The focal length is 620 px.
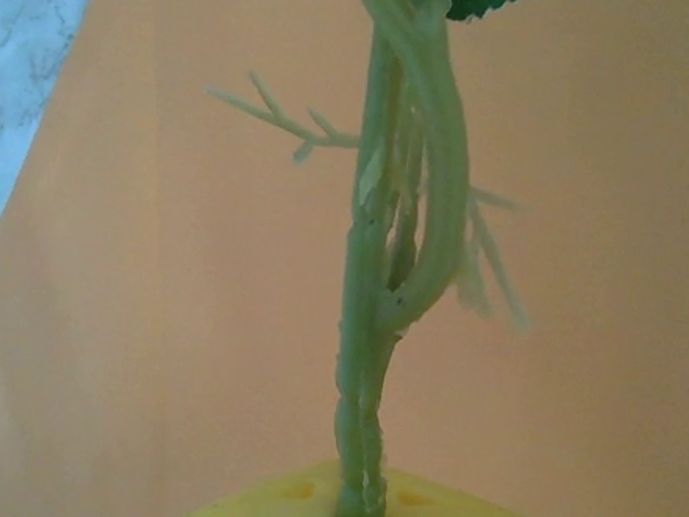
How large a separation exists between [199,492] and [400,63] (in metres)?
0.150

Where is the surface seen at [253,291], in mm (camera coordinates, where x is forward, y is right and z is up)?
(156, -23, -8)

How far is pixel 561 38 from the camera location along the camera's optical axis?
101mm

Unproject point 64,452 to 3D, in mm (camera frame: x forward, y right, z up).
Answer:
(233, -106, -74)

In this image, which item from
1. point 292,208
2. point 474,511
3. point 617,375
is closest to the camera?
point 474,511

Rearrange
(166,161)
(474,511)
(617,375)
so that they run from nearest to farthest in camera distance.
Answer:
(474,511) → (617,375) → (166,161)

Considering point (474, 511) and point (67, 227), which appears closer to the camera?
point (474, 511)

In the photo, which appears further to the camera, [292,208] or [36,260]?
[36,260]

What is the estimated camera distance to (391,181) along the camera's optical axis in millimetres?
70

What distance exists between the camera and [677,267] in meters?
0.091

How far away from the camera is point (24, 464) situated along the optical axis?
25.9cm

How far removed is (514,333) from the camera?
11.0 centimetres

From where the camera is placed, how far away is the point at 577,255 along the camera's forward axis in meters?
0.101

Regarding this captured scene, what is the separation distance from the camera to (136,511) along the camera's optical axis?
0.201 meters

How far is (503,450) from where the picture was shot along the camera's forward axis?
0.112 meters

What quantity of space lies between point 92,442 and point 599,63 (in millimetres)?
202

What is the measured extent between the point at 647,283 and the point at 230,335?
0.105m

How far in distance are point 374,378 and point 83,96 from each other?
17.5cm

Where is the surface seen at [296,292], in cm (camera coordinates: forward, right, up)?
(14.6, -1.1, -0.8)

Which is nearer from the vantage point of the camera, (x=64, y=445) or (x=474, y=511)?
(x=474, y=511)

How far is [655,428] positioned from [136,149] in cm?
15.7

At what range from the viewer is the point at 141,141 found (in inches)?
7.29

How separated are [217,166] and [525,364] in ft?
0.311
